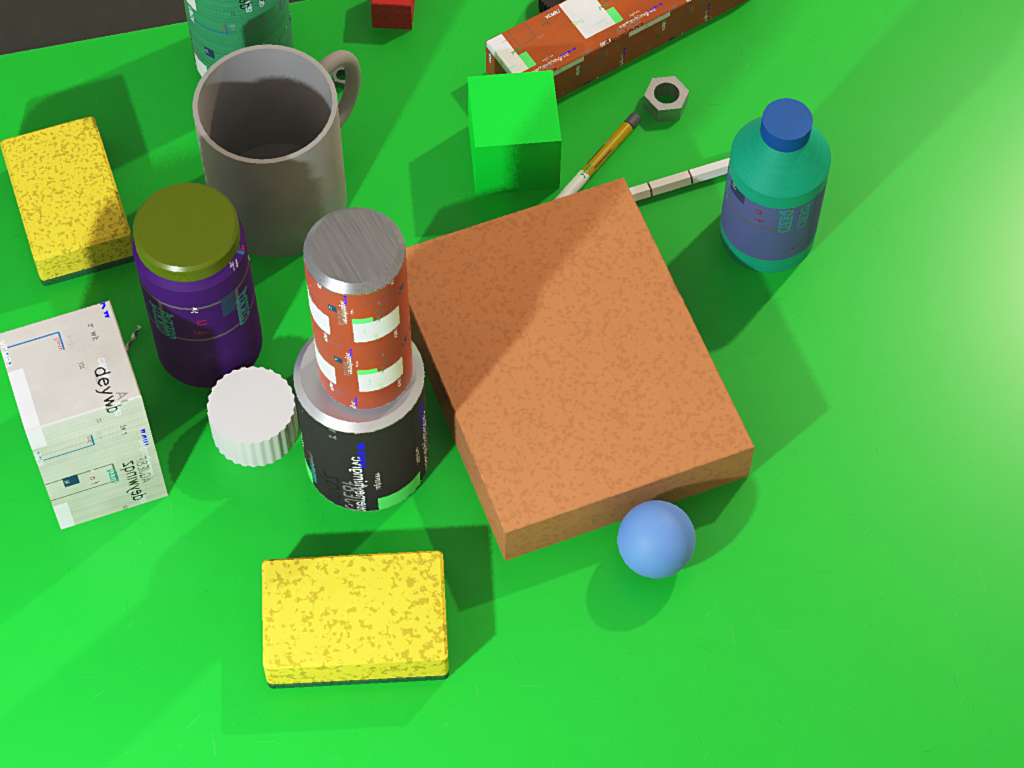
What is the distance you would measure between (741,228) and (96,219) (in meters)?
0.40

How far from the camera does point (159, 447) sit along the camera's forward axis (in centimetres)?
147.8

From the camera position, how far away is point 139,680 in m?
1.41

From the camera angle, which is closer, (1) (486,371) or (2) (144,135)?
(1) (486,371)

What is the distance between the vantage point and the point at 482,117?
153.0cm

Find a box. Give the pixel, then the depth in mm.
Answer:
(83, 414), 1347 mm

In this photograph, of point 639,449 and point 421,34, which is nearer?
point 639,449

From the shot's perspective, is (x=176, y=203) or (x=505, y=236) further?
(x=505, y=236)

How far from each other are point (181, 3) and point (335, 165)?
0.60 meters

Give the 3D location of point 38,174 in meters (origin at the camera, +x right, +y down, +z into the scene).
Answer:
(-0.297, -0.131, 1.532)

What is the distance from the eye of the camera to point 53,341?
1.37 metres

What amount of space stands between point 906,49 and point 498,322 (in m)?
0.36

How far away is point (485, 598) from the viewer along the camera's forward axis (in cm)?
143.2

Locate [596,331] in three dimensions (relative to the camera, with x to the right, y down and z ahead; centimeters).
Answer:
(5.1, -3.2, 147.3)

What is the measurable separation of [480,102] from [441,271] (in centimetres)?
11.9

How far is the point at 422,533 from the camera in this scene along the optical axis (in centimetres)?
145.2

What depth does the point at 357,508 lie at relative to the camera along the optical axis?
1451 millimetres

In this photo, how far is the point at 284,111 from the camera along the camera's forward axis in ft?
5.08
